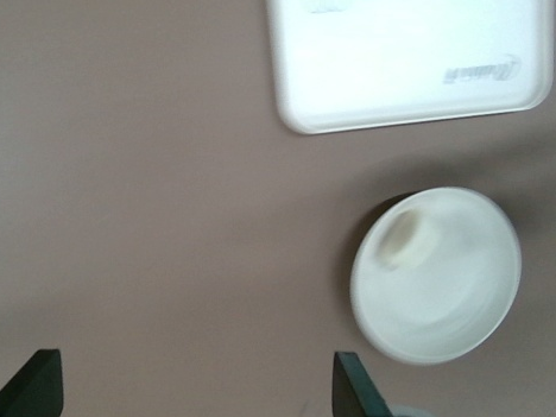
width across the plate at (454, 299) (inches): 8.1
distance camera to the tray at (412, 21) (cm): 48.7
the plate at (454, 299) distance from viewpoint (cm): 53.9
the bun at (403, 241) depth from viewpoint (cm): 52.0
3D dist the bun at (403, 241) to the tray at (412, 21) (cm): 23.9
